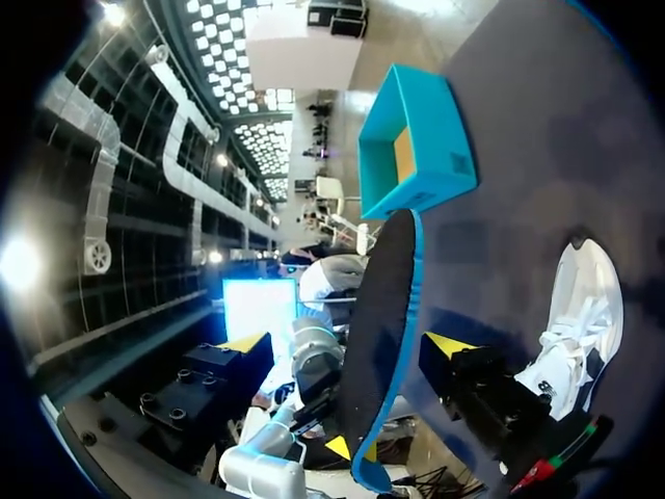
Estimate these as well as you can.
- does the surface at (265, 112) sit further than 3 m away from the lens
- yes
- What's the range from the camera to the surface at (230, 174)? Tell me briefly.
- Depth: 6.45 m.
- Roughly how far is the surface at (230, 174) from the surface at (288, 227) in the actual scene? Tell me briefly.
- I get 2.90 m.
- Of the surface at (498, 236) and the surface at (196, 127), which is a longer way from the camera? Tell me briefly.
- My answer is the surface at (196, 127).
- Distance of the surface at (288, 227) from the lens? Tell me briefly.
- Approximately 6.98 m.
